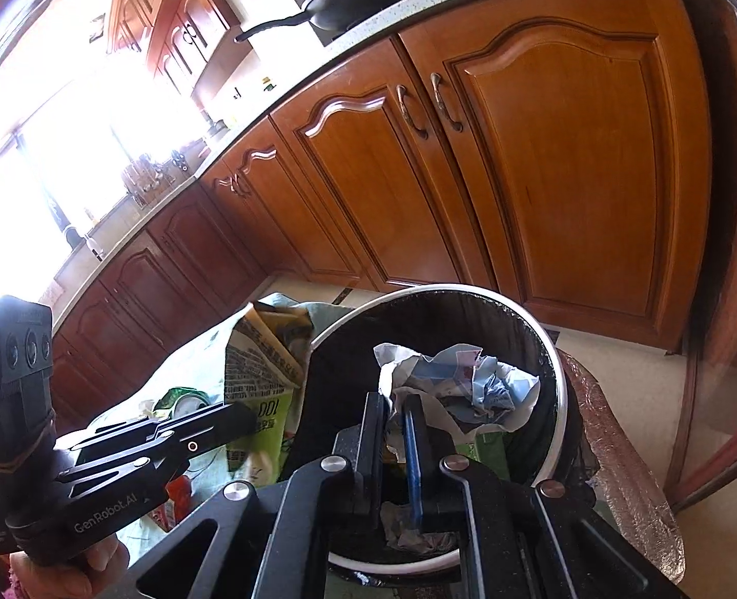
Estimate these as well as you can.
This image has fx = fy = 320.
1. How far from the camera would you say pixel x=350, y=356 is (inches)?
10.2 in
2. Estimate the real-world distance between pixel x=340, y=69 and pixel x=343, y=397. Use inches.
22.9 in
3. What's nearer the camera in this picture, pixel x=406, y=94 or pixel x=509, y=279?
Pixel x=406, y=94
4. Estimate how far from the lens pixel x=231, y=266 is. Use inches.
62.2 in
